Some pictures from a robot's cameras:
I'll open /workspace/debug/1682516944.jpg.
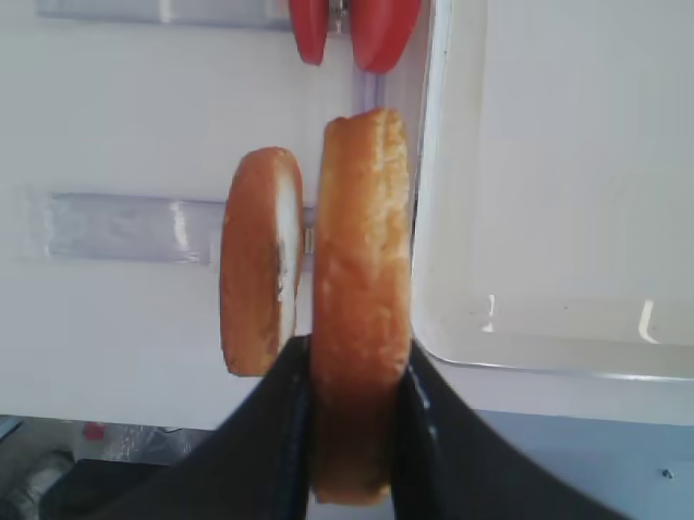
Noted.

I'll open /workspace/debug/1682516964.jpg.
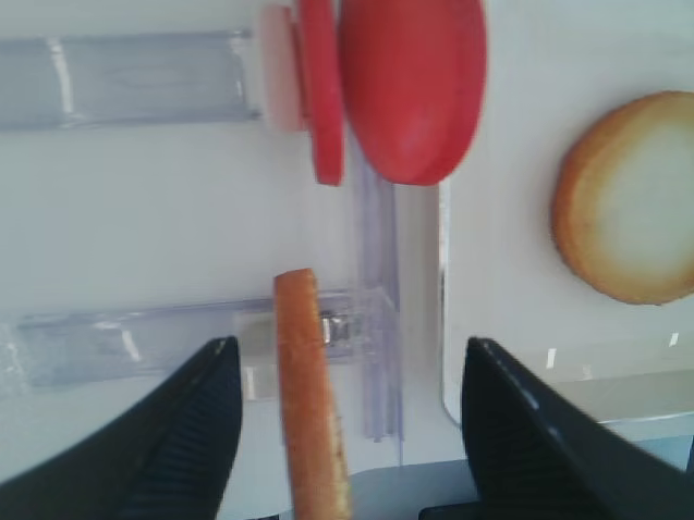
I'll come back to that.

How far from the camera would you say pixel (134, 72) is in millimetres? 207 mm
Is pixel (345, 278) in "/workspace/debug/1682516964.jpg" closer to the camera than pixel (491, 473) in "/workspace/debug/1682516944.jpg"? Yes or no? No
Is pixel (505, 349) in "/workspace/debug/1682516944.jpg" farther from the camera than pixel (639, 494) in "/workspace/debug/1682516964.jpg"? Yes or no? Yes
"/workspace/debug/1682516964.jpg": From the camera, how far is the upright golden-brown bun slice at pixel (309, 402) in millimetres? 159 mm
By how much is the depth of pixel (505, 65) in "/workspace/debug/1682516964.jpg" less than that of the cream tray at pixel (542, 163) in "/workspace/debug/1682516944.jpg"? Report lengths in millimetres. 34 mm
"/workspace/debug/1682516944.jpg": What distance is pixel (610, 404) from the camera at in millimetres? 291 mm
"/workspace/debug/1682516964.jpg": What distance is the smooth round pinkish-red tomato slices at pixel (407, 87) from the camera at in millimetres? 157 mm
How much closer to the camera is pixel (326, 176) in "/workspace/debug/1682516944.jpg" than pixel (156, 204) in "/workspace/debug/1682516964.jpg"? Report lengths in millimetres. 120 mm
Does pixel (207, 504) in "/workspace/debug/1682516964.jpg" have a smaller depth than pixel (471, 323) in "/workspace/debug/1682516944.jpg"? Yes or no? Yes
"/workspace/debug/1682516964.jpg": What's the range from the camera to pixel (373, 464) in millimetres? 291 mm
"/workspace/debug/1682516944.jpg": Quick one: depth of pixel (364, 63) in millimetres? 206 mm
